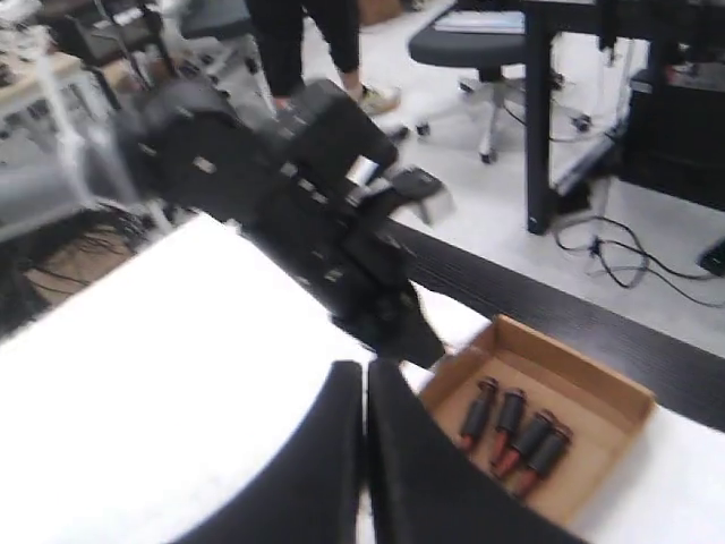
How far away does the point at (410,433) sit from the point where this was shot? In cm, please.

Along the camera's viewing axis, the point at (410,433) is 8.6 centimetres out.

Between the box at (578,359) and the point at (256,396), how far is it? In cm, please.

The point at (256,396) and the box at (578,359) are 32.4 centimetres apart.

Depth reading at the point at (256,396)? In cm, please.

The distance between the lens and the point at (256,396) is 59.1 centimetres.

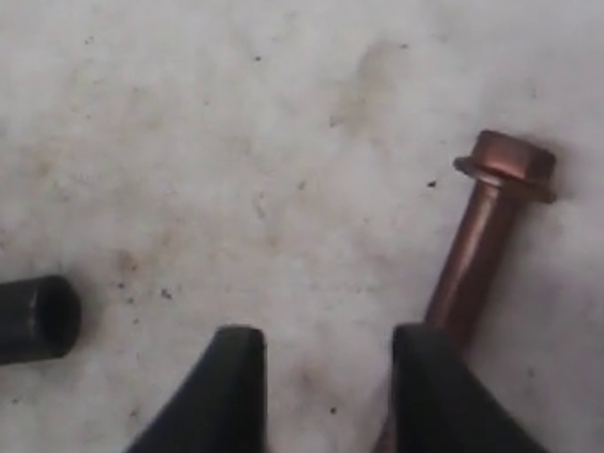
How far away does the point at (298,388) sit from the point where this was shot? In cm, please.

Along the camera's viewing axis, the point at (298,388) is 18.6 centimetres out.

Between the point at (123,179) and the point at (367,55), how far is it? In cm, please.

The point at (367,55) and the point at (123,179) are 6.2 centimetres apart.

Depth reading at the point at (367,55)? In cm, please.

The distance between the lens and the point at (367,55) is 18.1 centimetres.

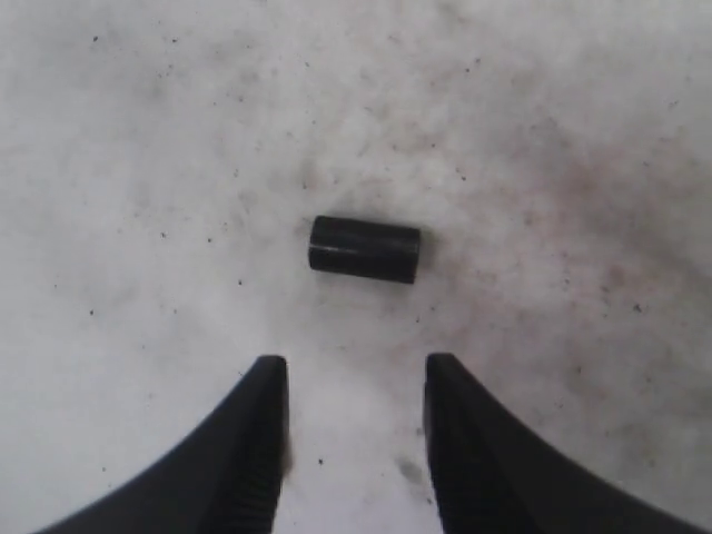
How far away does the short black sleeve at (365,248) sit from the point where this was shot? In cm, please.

Along the camera's viewing axis, the short black sleeve at (365,248) is 16.4 centimetres out.

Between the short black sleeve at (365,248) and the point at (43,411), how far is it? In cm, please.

The point at (43,411) and the short black sleeve at (365,248) are 14.7 centimetres apart.

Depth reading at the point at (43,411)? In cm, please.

The distance between the lens and the point at (43,411) is 21.3 centimetres.

